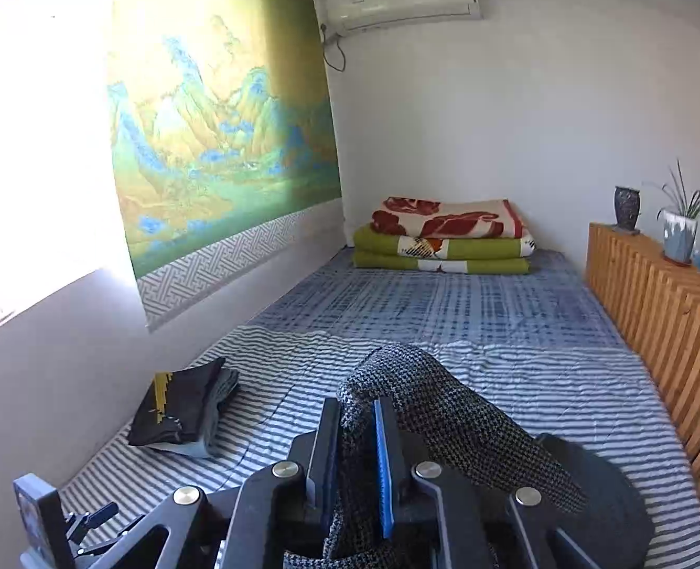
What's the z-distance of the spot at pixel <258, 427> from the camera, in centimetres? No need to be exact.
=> 66 cm.
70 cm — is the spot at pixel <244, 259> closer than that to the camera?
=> No.
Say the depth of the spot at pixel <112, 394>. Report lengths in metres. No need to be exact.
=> 0.68 m.
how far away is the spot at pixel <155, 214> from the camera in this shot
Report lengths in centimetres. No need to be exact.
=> 81 cm.
